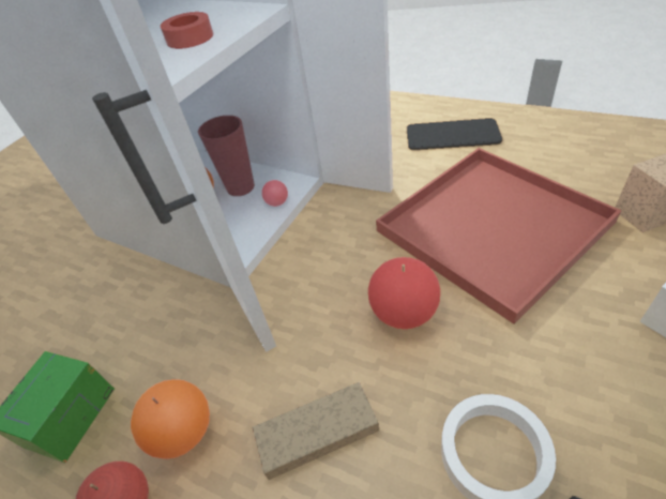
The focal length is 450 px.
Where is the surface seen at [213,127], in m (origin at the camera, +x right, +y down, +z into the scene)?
(-0.180, -0.184, 0.673)

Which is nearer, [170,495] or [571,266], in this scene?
[170,495]

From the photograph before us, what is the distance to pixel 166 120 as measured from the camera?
30.7 cm

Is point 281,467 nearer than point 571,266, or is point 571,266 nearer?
point 281,467

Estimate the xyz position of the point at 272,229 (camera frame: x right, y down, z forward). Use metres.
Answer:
(-0.088, -0.029, 0.650)

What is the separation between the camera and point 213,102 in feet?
2.342

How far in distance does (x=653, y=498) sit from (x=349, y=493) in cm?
26.2

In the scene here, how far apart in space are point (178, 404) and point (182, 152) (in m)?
0.244

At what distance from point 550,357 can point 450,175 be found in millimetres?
319

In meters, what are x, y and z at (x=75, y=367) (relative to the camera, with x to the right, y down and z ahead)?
(-0.271, 0.124, 0.473)

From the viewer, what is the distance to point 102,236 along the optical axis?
0.704m

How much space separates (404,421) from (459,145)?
48.3cm

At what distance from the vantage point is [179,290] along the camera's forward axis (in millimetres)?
614

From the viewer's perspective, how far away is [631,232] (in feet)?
1.924

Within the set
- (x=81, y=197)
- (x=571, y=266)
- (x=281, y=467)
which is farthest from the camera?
(x=81, y=197)

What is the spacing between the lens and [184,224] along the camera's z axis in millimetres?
542

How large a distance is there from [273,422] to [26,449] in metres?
0.275

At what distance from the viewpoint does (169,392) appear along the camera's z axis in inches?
17.13

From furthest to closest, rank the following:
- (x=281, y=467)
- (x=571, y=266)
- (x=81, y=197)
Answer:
(x=81, y=197), (x=571, y=266), (x=281, y=467)

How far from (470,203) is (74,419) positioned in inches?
22.22

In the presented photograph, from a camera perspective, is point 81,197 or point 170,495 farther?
point 81,197

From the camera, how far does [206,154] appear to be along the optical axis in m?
0.809

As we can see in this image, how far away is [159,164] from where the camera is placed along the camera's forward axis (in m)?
0.474
